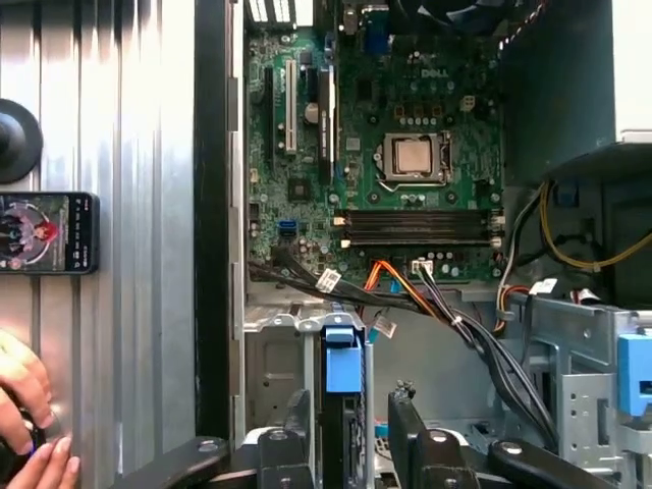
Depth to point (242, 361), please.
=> 231 millimetres.
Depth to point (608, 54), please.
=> 255 millimetres.
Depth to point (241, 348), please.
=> 231 millimetres.
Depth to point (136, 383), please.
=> 393 millimetres.
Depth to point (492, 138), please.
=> 392 millimetres.
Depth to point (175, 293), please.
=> 394 millimetres.
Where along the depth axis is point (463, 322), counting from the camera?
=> 334 millimetres.
